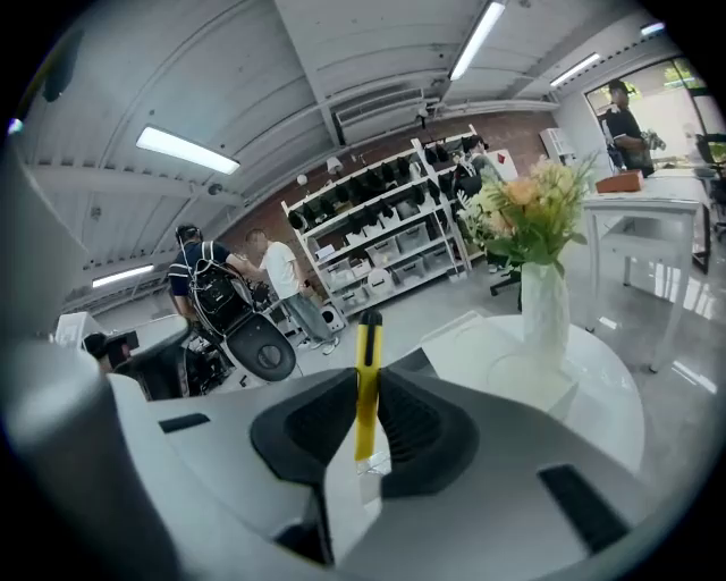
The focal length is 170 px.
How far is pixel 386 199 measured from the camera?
2.09 metres

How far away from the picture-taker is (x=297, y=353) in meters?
2.29

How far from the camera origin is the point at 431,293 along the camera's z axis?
86.22 inches

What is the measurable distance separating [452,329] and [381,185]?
7.273 feet

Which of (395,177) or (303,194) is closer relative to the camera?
(395,177)

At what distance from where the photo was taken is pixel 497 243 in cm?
17.9

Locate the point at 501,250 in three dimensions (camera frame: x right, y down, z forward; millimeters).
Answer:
(166, -44, 177)

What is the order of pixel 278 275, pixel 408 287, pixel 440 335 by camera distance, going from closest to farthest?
pixel 440 335 → pixel 278 275 → pixel 408 287

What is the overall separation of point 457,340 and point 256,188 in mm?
3601

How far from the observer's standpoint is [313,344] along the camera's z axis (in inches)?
91.72

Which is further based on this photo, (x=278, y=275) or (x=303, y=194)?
(x=303, y=194)

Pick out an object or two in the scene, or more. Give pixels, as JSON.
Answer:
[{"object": "utility knife", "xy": [368, 380]}]

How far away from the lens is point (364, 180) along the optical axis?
6.584ft

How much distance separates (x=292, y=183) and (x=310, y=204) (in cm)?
95.8

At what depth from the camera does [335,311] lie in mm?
2404

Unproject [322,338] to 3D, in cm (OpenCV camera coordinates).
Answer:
(-56.9, 66.9, 204.3)

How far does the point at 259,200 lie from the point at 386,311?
9.399ft

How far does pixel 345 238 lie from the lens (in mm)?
2369
